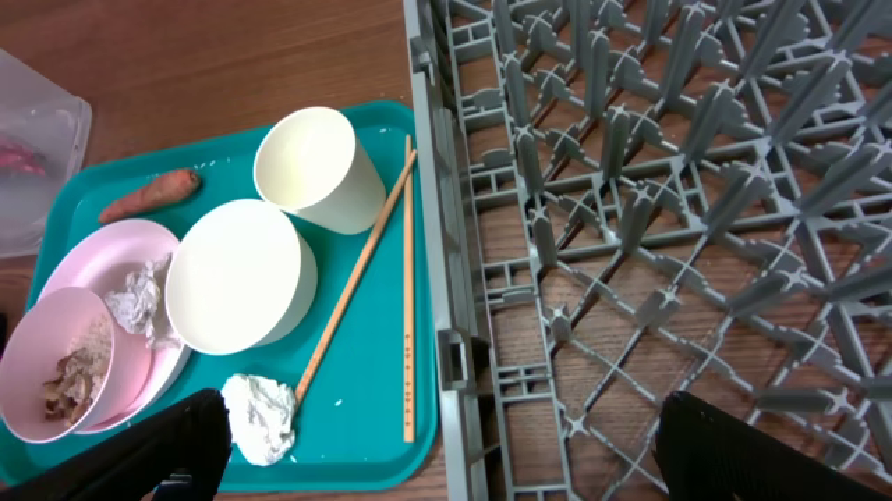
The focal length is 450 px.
**From what you can see on screen, is the pinkish-white bowl at column 63, row 313 up or down from the carrot?
[a] down
[b] up**
a

**Determine whether the pinkish-white bowl at column 63, row 313 must move left or right to become horizontally centred in the image.
[a] left
[b] right**
b

**Is the teal tray at column 351, row 452 out of reach for the gripper fingertips if they can only go 16 cm in a straight line?
[a] Yes
[b] No**
a

**Based on this photo, does the white cup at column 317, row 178 appear right of the end effector?
[a] No
[b] Yes**
a

**Which way must the carrot move to be centred horizontally in the photo, right or left?
[a] left
[b] right**
b

**As the frame is displayed, does the pinkish-white bowl at column 63, row 313 sit down or up from the white cup?
[a] up
[b] down**
b

